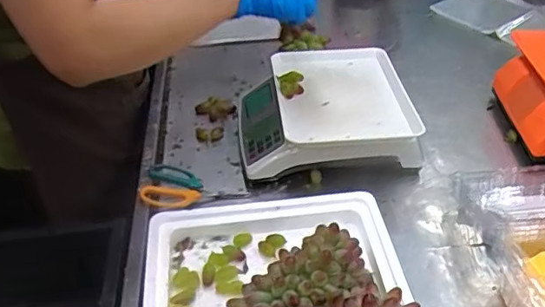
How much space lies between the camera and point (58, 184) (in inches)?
35.19

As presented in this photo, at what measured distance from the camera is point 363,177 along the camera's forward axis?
821 millimetres

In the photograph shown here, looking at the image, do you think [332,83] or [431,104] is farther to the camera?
[431,104]

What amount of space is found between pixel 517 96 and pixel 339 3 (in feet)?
2.005

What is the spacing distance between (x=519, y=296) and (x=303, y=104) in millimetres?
443

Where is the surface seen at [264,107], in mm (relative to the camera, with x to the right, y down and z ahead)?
(-12, -76, 904)

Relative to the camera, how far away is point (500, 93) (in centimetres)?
94.9

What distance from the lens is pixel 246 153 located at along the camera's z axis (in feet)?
2.813

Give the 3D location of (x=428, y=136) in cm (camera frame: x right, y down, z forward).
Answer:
(27.3, -3.0, 91.7)

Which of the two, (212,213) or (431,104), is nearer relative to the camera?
(212,213)

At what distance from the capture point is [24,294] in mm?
805

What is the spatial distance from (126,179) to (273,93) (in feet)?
0.916

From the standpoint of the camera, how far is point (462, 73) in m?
1.120

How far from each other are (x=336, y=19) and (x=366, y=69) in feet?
1.572

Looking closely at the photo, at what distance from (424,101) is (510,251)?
491 millimetres

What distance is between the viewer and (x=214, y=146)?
929 mm

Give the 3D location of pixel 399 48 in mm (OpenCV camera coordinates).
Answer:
(301, -249, 1256)

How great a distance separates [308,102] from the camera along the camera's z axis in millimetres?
866

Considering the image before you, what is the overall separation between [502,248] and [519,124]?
1.030 feet

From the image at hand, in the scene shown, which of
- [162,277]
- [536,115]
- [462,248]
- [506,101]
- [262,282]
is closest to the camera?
[262,282]

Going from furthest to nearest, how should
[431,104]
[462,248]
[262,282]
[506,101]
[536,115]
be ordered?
[431,104], [506,101], [536,115], [462,248], [262,282]

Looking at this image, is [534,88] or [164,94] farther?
[164,94]

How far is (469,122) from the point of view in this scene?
3.174ft
